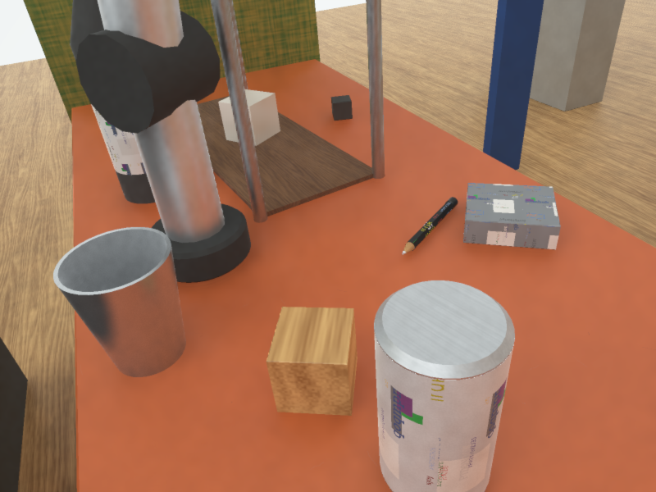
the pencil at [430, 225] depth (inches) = 20.0
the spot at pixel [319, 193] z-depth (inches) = 23.3
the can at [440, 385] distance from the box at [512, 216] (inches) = 11.9
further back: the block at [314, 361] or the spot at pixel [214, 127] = spot at pixel [214, 127]
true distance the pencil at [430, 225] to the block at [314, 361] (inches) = 9.5
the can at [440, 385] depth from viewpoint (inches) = 8.6
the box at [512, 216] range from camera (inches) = 18.9
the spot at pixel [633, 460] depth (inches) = 11.8
